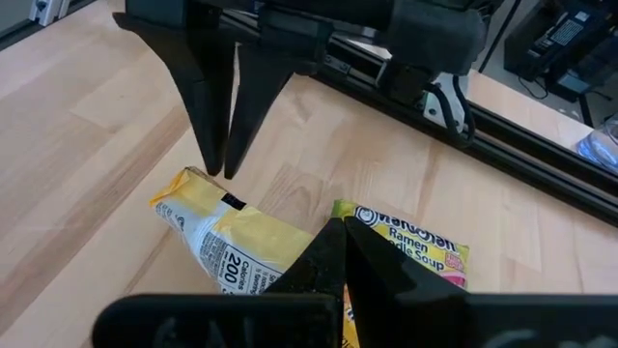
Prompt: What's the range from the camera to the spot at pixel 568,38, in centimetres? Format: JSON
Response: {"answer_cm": 197.6}

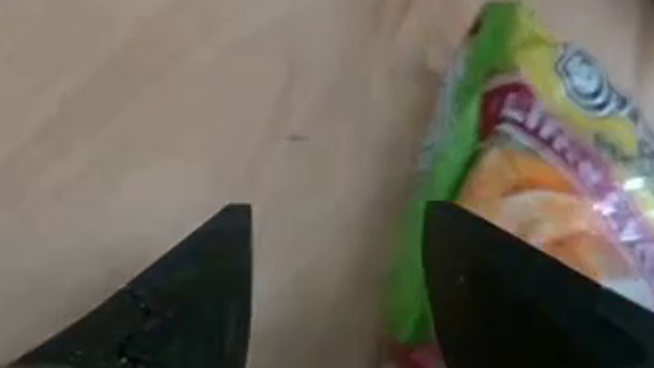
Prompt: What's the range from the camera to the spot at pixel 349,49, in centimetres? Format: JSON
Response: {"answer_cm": 15.3}

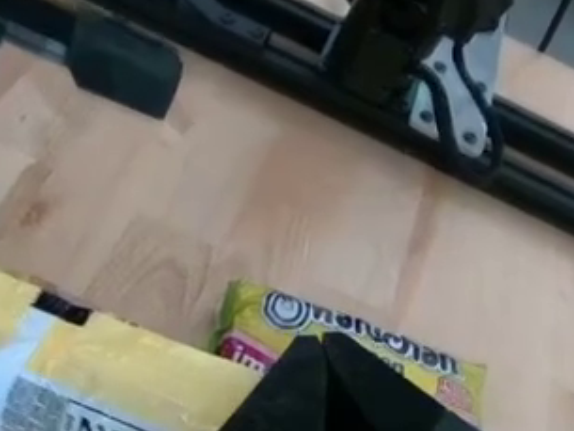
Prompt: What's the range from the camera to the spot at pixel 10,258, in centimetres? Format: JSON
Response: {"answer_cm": 26.3}

